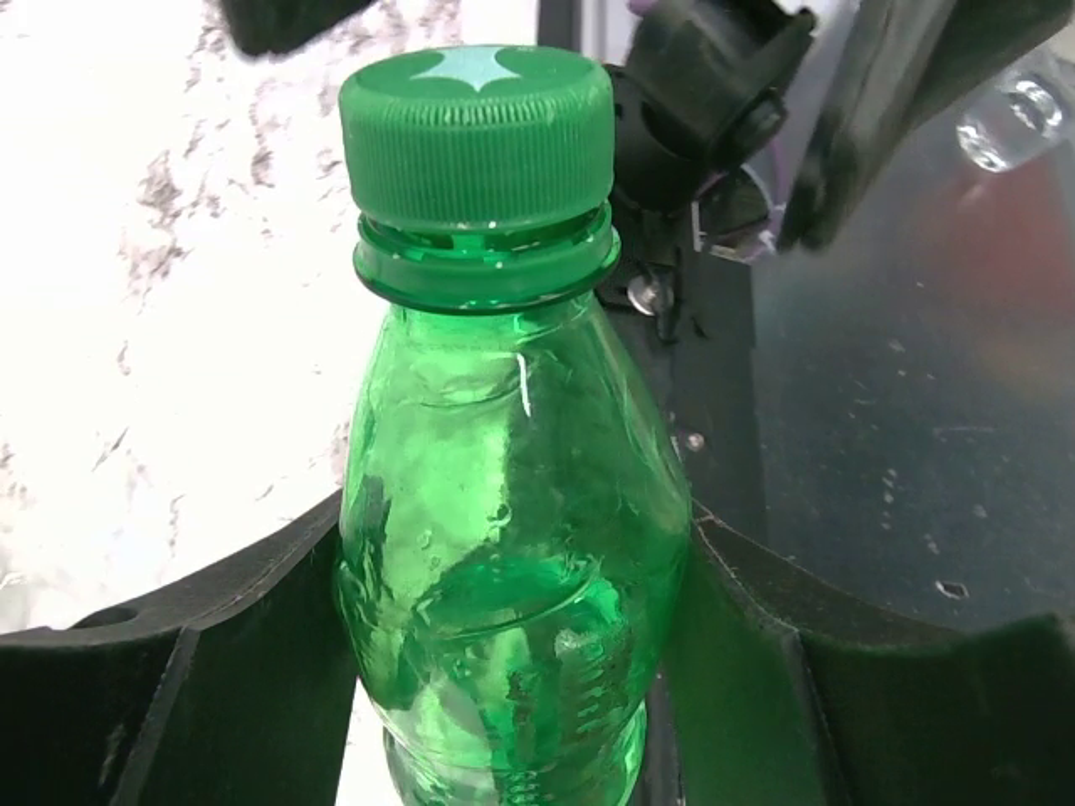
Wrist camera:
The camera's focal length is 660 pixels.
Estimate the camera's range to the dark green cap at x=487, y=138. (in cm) 6.1 cm.
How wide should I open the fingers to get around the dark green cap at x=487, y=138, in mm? 28 mm.
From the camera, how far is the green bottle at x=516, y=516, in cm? 8.5 cm.
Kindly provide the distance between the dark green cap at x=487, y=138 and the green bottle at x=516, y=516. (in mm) 45 mm.
